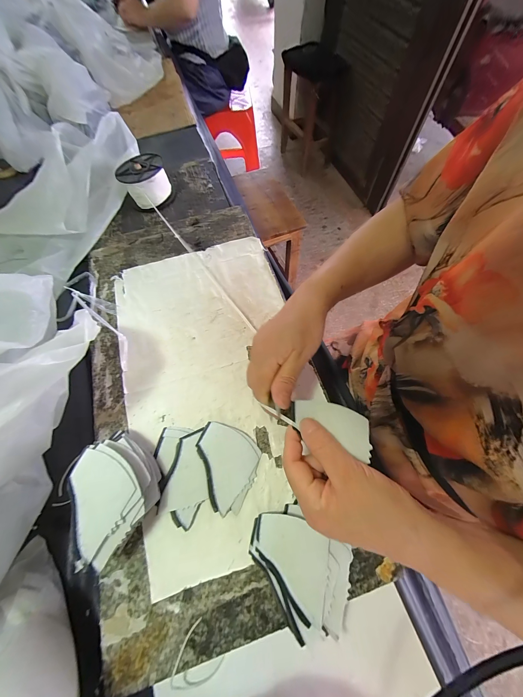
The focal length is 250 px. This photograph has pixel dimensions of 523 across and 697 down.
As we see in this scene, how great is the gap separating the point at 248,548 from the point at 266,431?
0.390 feet

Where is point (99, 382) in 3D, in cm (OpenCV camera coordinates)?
(-22.3, 4.6, 34.6)

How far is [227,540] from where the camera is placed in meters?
0.266

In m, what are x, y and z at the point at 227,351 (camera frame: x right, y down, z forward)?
(-0.048, 0.004, 0.360)

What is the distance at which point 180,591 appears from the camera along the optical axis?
25.0 centimetres

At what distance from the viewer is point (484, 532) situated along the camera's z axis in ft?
0.676

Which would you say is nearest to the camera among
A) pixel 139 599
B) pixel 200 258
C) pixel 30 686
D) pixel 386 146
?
pixel 30 686

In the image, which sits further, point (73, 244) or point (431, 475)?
point (73, 244)

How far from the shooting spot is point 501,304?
19.0cm

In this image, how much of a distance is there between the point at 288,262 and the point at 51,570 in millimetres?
966

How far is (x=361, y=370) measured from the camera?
16.68 inches

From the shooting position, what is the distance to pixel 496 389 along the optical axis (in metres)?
0.212

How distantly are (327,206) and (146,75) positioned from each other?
47.40 inches

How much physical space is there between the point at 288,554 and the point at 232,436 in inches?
5.05

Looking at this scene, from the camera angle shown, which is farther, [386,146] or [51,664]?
[386,146]

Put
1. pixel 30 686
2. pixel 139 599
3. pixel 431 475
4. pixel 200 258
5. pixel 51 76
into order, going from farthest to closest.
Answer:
pixel 51 76 → pixel 200 258 → pixel 431 475 → pixel 139 599 → pixel 30 686

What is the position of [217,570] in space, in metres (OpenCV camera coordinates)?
(-0.045, 0.227, 0.256)

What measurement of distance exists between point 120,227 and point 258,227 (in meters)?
0.439

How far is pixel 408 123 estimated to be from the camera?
1.275 meters

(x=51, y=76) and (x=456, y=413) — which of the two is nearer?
(x=456, y=413)

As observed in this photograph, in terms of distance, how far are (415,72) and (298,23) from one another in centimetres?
90.9

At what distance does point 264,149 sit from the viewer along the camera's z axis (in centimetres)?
197.8

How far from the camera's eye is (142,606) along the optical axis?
24.6 cm
